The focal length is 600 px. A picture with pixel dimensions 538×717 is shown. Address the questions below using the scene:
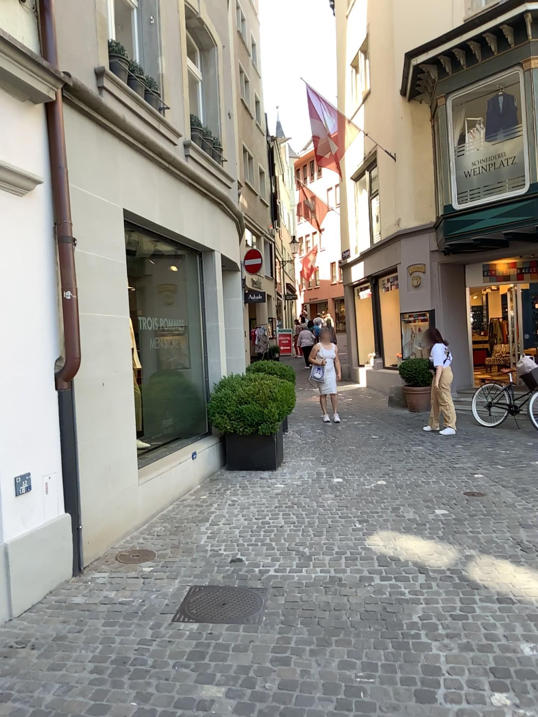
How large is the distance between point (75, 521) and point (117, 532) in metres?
0.73

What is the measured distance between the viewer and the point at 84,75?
4438mm

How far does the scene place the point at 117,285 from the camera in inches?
189

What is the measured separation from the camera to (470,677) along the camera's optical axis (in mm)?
2744

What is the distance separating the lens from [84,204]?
4.47m

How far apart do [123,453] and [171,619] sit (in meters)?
1.67

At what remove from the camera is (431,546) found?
436cm

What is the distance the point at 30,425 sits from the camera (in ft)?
12.1

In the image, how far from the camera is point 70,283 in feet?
13.0

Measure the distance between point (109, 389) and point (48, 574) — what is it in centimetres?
144

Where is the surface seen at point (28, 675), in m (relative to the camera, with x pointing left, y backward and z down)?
(1.16, -2.86, 1.53)

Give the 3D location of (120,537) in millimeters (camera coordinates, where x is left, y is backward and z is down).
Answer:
(1182, -4715, 1434)

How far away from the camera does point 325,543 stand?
4.50 meters

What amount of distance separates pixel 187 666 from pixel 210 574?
1123 mm

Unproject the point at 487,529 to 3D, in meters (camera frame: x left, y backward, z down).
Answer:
(-1.68, -4.61, 1.34)

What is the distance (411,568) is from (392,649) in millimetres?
1050

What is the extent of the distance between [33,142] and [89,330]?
138cm

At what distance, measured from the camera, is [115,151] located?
489 centimetres
